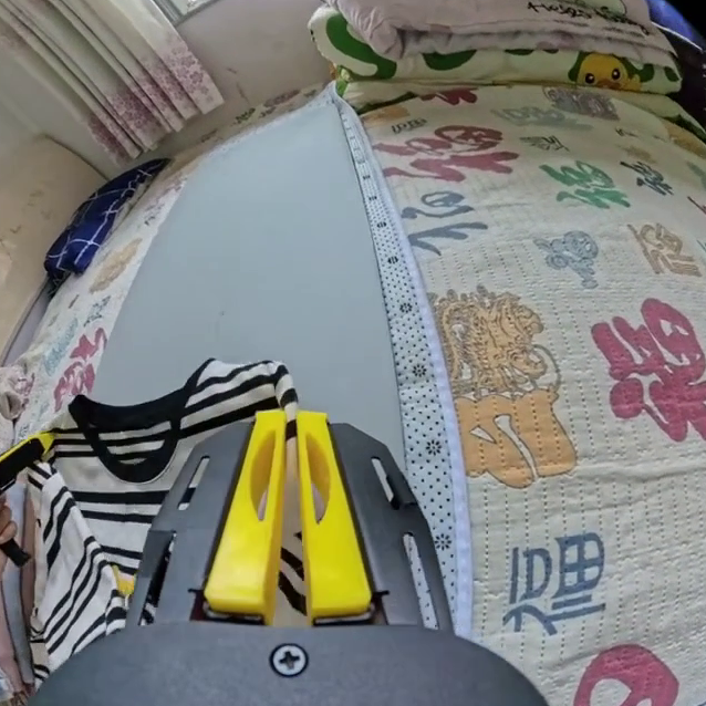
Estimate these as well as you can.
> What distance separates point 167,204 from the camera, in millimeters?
785 millimeters
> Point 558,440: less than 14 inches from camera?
Yes
